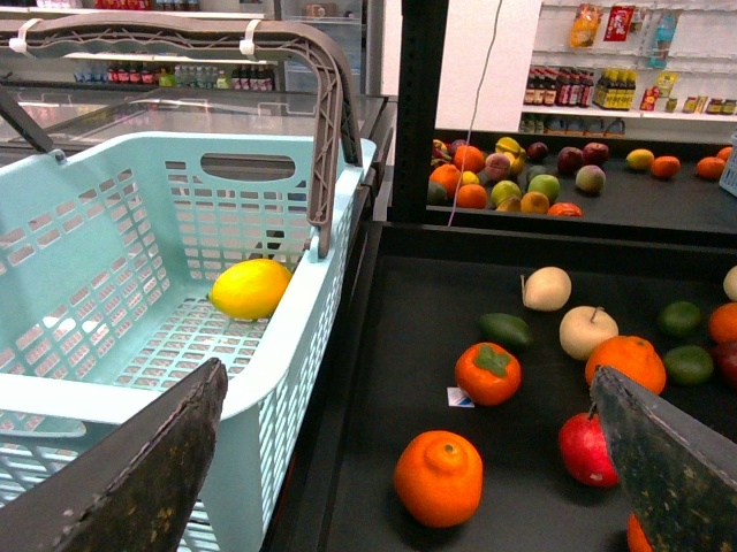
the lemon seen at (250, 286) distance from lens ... 481mm
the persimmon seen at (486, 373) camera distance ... 609mm
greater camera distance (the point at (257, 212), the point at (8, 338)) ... the point at (257, 212)
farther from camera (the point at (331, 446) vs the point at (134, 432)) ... the point at (331, 446)
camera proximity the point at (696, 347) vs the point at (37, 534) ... the point at (37, 534)
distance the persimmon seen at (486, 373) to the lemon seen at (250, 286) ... 329mm
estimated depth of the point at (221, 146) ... 491mm
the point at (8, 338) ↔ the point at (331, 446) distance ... 300mm
